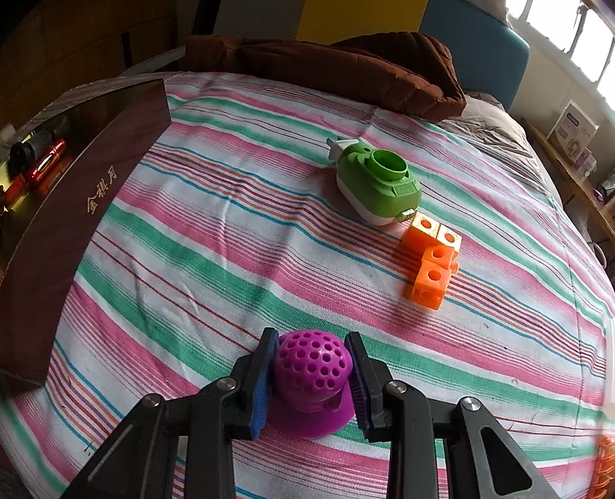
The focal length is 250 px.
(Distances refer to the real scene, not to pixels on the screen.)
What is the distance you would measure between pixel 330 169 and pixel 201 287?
0.139 metres

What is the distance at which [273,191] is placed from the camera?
0.183 meters

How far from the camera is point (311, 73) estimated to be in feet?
0.958

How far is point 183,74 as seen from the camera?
13.29 inches

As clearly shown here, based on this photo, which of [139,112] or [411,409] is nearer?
[411,409]

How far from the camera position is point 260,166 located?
0.196m

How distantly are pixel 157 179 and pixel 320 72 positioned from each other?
0.843ft

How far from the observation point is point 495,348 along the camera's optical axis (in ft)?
0.440

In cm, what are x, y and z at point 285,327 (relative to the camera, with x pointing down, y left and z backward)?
(4.1, 1.1, -12.7)

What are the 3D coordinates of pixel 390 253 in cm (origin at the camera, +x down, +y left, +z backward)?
(0.2, -5.6, -16.7)

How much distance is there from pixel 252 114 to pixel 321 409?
0.273m

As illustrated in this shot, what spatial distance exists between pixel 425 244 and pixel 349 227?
2.16 inches

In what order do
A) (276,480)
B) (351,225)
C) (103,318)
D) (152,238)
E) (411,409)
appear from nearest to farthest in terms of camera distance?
1. (411,409)
2. (276,480)
3. (103,318)
4. (152,238)
5. (351,225)

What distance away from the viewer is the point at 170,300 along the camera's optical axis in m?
0.124

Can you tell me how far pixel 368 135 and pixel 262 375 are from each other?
253mm

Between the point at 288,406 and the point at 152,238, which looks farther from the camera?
the point at 152,238

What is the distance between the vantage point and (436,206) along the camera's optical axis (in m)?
0.203

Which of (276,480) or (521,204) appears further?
(521,204)

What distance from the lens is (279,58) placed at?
293mm

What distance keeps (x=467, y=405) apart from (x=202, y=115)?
0.315 meters

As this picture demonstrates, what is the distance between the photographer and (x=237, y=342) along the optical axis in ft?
0.390

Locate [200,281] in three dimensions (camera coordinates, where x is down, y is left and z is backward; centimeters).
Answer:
(1.7, 6.1, -13.4)

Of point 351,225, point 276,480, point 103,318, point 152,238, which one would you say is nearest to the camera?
point 276,480
